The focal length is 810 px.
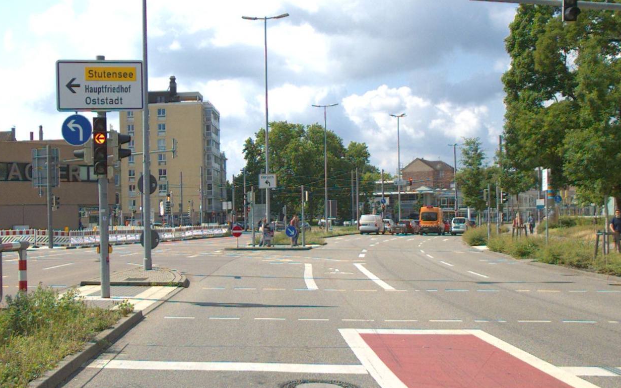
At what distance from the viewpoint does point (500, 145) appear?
1483 inches

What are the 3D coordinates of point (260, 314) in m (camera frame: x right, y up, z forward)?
(-0.83, -1.92, 13.47)

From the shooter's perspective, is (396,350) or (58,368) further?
(396,350)

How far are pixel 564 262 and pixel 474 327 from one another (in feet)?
58.8

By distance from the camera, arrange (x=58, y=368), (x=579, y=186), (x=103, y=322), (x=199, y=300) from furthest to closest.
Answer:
(x=579, y=186), (x=199, y=300), (x=103, y=322), (x=58, y=368)

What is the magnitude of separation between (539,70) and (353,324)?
1695 inches

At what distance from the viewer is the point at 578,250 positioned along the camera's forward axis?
1058 inches

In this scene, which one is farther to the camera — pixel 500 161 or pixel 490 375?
pixel 500 161

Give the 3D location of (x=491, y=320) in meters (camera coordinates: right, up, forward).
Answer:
(2.85, -1.91, 13.03)

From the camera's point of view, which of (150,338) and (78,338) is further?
(150,338)

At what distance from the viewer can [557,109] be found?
51749 mm

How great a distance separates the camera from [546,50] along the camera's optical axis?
51.7 meters

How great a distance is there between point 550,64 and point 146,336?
48.7m

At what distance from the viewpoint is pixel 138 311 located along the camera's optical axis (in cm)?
1267

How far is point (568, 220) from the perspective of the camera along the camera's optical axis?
244ft

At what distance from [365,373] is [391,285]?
39.2 ft

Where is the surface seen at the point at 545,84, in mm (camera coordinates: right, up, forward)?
(15177, 6767, 54362)

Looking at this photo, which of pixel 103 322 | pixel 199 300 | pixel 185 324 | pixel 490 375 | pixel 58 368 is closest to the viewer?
pixel 58 368

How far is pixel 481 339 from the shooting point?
10836 millimetres

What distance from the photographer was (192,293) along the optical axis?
17388 mm

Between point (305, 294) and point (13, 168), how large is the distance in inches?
1977

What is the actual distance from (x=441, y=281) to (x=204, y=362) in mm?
13606

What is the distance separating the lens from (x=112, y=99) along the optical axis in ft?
52.1
